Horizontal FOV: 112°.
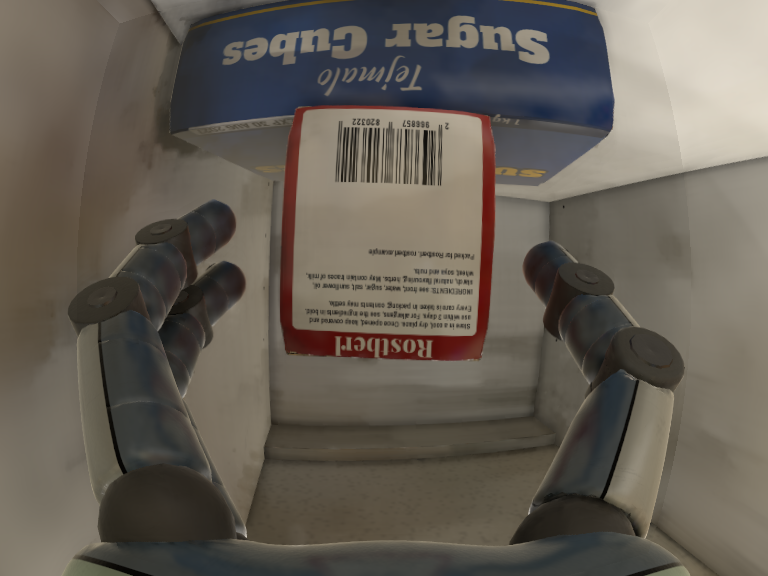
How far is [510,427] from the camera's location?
20.95 inches

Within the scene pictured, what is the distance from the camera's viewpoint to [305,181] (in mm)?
110

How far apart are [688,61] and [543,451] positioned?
0.502 m

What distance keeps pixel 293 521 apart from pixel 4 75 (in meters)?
0.393

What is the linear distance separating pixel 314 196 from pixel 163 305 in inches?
2.07

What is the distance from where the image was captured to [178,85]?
12.7cm

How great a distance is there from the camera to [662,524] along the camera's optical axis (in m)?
0.273

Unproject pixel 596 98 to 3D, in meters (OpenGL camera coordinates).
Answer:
(0.072, 0.064, -0.108)

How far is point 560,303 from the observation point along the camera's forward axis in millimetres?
105

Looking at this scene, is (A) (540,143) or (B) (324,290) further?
(A) (540,143)

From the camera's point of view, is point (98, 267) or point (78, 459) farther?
point (98, 267)

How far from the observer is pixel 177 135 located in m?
0.133

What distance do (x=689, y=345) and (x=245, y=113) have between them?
0.388 metres

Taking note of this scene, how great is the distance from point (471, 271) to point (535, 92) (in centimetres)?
6.4

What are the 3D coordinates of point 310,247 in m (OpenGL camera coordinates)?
(-0.021, 0.012, -0.112)

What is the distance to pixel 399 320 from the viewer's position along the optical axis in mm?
113

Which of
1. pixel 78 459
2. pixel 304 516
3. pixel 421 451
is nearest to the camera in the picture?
pixel 78 459

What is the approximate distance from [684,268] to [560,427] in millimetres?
296

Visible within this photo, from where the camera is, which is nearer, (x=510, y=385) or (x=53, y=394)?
(x=53, y=394)

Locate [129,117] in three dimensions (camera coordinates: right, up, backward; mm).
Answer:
(-96, 64, -116)

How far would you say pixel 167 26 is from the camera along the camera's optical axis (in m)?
0.128

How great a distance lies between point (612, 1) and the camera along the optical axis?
100 mm

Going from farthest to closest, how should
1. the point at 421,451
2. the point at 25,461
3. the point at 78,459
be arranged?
the point at 421,451 → the point at 78,459 → the point at 25,461
